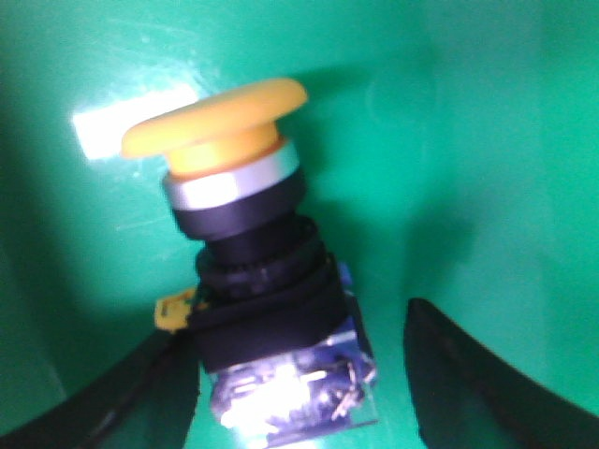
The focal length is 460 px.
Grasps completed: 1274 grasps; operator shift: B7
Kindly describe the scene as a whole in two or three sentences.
A single object with an orange top, a silver band and a black body lies on a smooth green surface, with a bright reflection near its top. Two blurred, dark gripper fingers extend into view from the bottom of the photo, one on each side of the object's lower part.
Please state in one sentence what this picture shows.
The picture shows a close view of an object with a flat orange top, a silver band, a black body and a shiny, translucent-looking base, lying on a green surface between two dark gripper fingers.
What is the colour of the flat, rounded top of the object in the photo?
Orange, with a yellowish tint.
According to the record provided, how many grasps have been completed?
1274 grasps
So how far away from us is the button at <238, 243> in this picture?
9.1 cm
